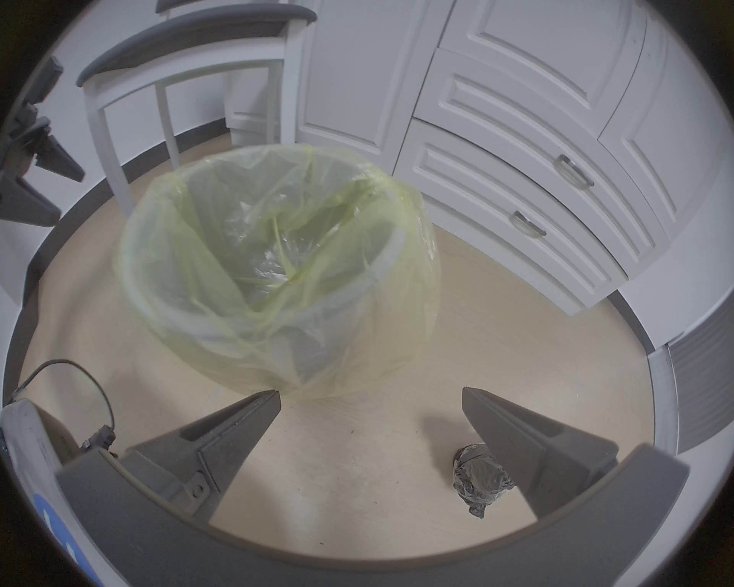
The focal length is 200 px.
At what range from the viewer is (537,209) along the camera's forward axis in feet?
1.273

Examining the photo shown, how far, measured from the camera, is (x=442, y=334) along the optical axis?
15.11 inches

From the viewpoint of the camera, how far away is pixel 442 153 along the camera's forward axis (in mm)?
416

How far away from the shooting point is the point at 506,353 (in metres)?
0.392

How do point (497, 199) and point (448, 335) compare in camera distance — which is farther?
point (497, 199)

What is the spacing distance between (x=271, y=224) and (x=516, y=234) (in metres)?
0.597

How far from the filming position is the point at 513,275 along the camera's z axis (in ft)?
1.822

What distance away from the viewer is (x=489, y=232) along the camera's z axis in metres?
0.510

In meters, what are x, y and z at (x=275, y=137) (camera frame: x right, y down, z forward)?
(-0.315, -0.536, 0.528)

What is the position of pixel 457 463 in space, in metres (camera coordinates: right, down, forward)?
(0.127, 0.237, 0.209)

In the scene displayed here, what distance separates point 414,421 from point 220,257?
382 mm

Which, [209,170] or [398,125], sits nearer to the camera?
[209,170]

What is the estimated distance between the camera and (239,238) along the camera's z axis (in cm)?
23.0

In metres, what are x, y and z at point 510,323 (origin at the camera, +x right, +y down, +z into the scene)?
(0.373, 0.075, 0.445)

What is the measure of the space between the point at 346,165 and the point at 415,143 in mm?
397

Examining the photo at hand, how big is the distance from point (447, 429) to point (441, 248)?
441 mm

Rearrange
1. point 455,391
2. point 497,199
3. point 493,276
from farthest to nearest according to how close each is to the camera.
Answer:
point 493,276
point 497,199
point 455,391

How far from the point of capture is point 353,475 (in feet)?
0.734

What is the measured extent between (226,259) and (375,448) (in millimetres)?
347

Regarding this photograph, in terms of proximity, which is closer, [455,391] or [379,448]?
[379,448]

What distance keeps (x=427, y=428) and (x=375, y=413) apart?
0.093 meters

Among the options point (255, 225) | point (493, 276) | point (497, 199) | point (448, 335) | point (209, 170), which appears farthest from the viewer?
point (493, 276)

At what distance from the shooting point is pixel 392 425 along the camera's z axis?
275mm
